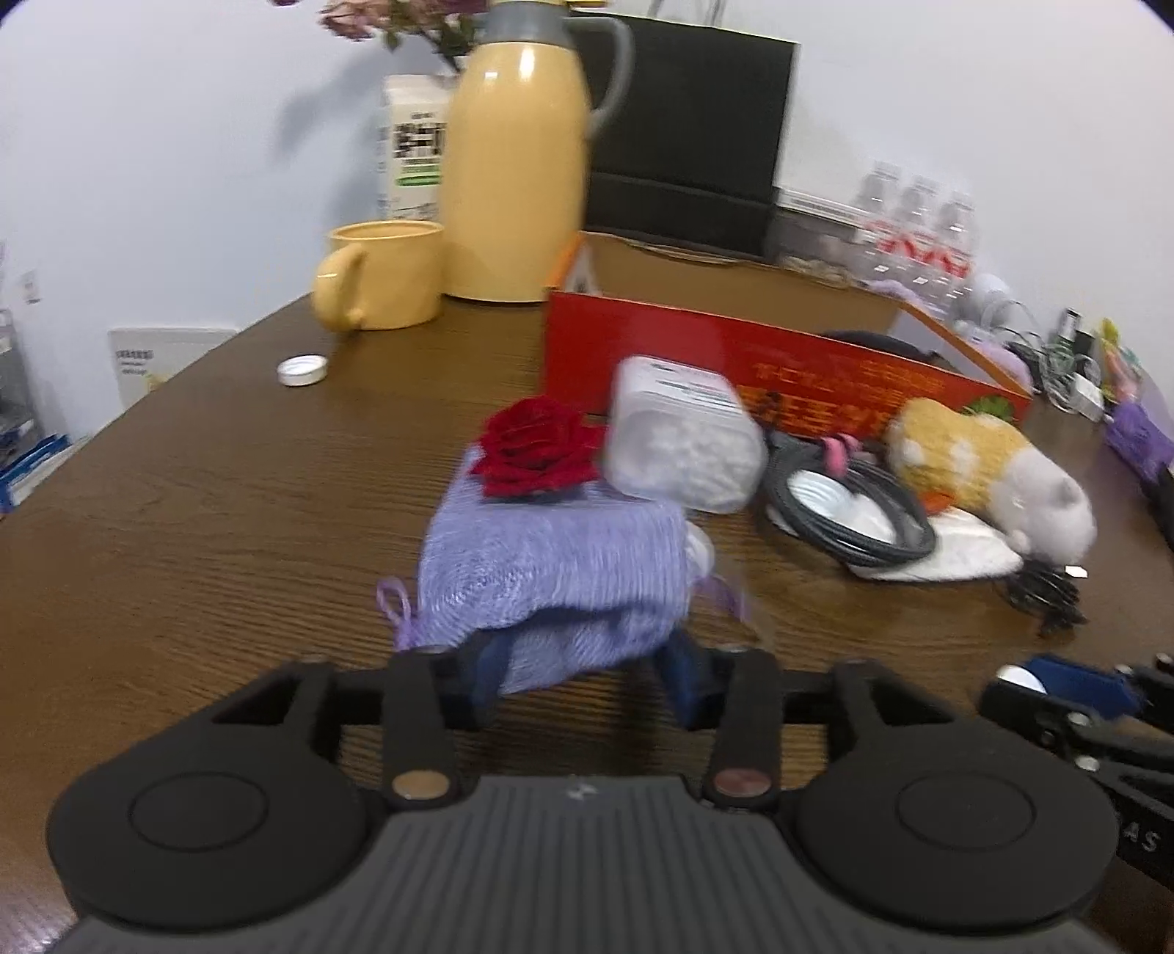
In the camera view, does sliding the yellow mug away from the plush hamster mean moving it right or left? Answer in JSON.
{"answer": "left"}

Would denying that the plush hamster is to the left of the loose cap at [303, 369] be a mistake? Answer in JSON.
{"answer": "no"}

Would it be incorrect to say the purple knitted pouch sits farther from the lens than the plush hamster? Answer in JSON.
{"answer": "yes"}

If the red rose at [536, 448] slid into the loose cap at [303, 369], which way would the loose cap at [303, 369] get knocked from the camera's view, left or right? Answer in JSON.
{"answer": "left"}

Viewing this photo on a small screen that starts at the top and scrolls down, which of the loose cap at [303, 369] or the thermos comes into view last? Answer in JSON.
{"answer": "the loose cap"}

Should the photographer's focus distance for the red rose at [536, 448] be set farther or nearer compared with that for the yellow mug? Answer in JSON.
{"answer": "nearer"}

